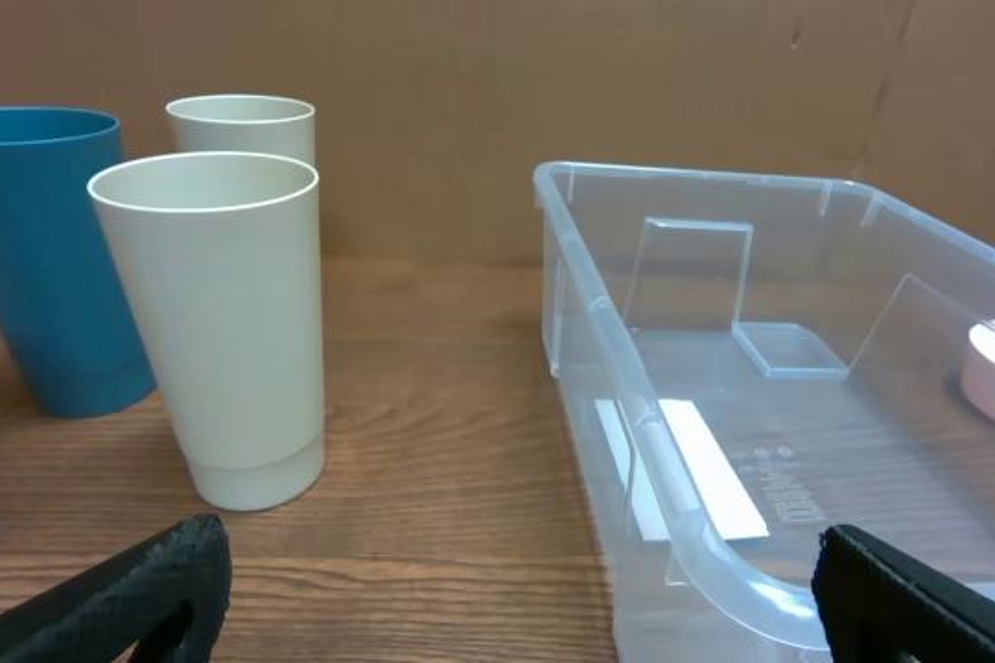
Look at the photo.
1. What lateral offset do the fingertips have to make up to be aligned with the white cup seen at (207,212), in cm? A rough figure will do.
Left: 12cm
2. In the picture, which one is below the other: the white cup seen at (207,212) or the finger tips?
The finger tips
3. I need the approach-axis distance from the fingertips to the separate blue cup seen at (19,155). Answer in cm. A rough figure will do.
Approx. 22cm
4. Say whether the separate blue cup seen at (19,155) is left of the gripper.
Yes
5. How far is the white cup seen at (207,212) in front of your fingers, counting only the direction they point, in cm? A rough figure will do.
Approx. 15cm
